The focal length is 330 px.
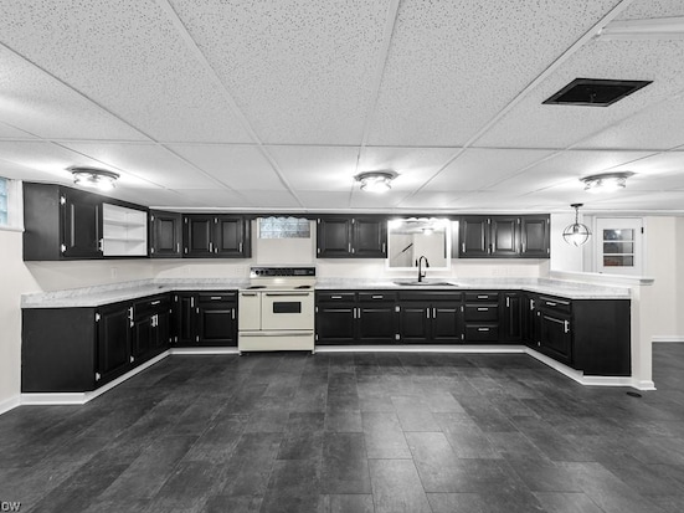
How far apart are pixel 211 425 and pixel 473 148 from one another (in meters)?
2.99

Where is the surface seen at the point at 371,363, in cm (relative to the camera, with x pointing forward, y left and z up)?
(450, -41, -145)

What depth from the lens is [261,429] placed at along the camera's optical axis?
109 inches

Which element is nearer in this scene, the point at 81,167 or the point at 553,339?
the point at 81,167

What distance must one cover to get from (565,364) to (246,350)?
424 cm

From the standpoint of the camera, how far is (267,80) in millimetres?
1341

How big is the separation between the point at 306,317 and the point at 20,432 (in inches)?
122

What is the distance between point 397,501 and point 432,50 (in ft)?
7.44

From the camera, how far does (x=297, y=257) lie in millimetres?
5478

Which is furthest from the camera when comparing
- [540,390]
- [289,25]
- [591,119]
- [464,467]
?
[540,390]

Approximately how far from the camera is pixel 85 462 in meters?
2.34

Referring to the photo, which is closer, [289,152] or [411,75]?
[411,75]

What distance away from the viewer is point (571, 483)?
206 centimetres

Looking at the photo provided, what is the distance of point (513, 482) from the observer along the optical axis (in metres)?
2.07

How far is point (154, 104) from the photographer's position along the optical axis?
159 centimetres

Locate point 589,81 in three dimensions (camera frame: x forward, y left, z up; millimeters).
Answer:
(1321, -1000, 708)

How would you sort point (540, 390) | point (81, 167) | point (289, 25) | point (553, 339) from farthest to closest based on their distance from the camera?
point (553, 339), point (540, 390), point (81, 167), point (289, 25)

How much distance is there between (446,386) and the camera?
3.63m

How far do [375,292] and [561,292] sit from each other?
8.09ft

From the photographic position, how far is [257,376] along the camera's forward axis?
13.2 feet

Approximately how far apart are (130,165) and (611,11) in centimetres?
302

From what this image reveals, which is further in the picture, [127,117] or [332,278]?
[332,278]

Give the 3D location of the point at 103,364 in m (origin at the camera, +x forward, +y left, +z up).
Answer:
(3.51, 2.47, -1.12)
